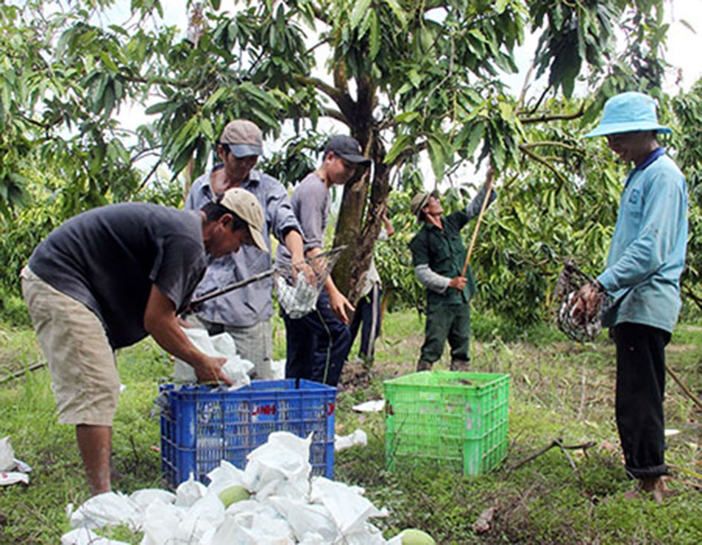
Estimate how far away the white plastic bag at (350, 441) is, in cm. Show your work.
Edges: (334, 443), (367, 436)
Real size: about 17.4 cm
Size in pixels = sqrt((367 - 334)^2 + (443 - 436)^2) = 34 px
Focal length: about 770 px
Distance = focal length * real size / size in pixels = 770 * 17.4 / 34 = 394.1 cm
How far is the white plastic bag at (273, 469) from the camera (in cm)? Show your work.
Edges: (244, 470), (311, 469)
Real size: about 22.2 cm
Size in pixels = sqrt((311 - 244)^2 + (470 - 469)^2) = 67 px
Distance = focal length * real size / size in pixels = 770 * 22.2 / 67 = 255.1 cm
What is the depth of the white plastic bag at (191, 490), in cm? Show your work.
Edges: (199, 482), (176, 506)
Real size: about 11.2 cm
Size in pixels = sqrt((199 - 176)^2 + (506 - 482)^2) = 33 px
Distance = focal length * real size / size in pixels = 770 * 11.2 / 33 = 261.3 cm
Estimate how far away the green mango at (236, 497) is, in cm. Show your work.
Edges: (220, 501), (248, 490)
Real size: about 9.7 cm
Size in pixels = sqrt((248 - 220)^2 + (501 - 490)^2) = 30 px
Distance = focal length * real size / size in pixels = 770 * 9.7 / 30 = 249.0 cm
